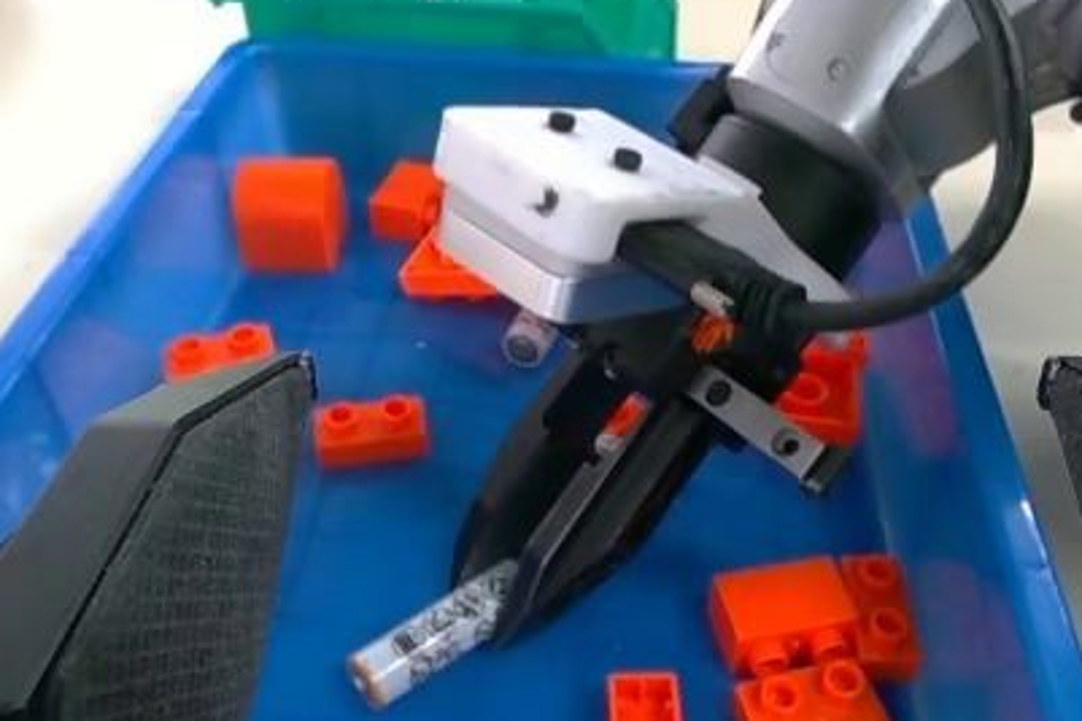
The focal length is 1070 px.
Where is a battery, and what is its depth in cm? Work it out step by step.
Location: (427, 641)
Edges: (357, 687), (505, 594)
Size in pixels = sqrt((505 - 357)**2 + (687 - 594)**2) = 175 px
True size ~ 3.9 cm
Depth = focal length * true size / size in pixels = 1070 * 3.9 / 175 = 23.8 cm
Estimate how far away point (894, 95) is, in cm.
23.5
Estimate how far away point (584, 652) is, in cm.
25.1
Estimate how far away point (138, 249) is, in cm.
29.3
